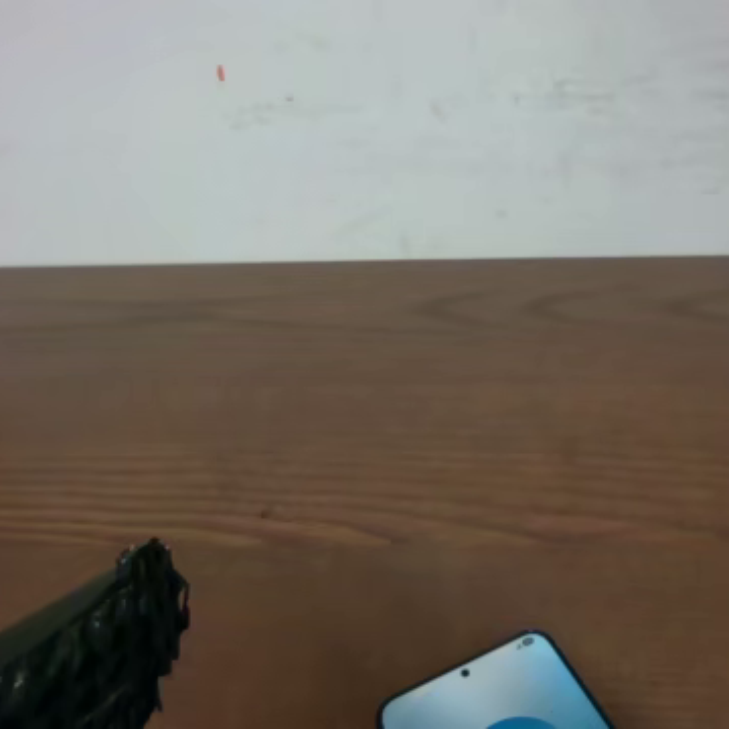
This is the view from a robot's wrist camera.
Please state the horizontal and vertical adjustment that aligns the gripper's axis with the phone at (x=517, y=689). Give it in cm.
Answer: In the end effector's frame, pointing the fingers straight at the phone at (x=517, y=689) calls for a shift of 2.2 centimeters to the right and 14.6 centimeters down.
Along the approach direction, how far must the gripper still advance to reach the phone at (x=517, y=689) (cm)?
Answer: Depth-wise, along the approach, the phone at (x=517, y=689) lies in front of the fingers by 9.7 centimeters.
